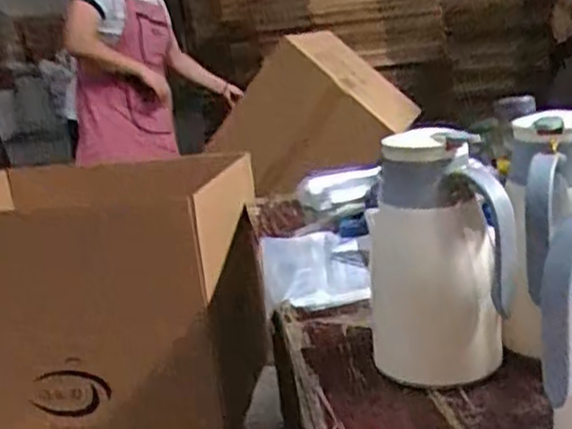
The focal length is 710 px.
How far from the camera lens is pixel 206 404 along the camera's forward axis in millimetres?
1298

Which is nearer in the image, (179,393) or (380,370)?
(380,370)

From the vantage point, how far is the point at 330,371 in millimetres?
786

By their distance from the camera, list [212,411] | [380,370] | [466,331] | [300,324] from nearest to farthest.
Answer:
1. [466,331]
2. [380,370]
3. [300,324]
4. [212,411]

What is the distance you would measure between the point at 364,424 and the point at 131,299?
88.2 cm

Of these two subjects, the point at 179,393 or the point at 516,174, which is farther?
the point at 179,393

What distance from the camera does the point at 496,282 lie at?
0.67 metres

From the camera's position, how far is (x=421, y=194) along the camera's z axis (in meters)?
0.74

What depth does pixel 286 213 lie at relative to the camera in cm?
140.0

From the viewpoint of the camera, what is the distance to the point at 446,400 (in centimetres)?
69.9

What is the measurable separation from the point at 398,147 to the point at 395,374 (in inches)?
9.48

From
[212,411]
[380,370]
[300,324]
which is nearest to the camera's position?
[380,370]

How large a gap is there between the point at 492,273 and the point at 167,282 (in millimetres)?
847

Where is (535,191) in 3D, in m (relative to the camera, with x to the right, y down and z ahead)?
(0.248, -0.023, 0.702)

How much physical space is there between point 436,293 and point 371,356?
10.5 centimetres

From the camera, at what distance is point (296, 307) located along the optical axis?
0.93 m

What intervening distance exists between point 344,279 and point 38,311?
2.693 ft

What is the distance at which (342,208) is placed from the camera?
1.27 m

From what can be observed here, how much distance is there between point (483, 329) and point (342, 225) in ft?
1.72

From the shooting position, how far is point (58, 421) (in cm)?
133.7

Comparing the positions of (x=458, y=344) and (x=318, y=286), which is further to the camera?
(x=318, y=286)

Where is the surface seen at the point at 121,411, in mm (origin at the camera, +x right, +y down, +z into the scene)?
(-303, 362, 1308)

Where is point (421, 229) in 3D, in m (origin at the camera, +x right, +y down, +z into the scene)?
(0.144, 0.016, 0.752)
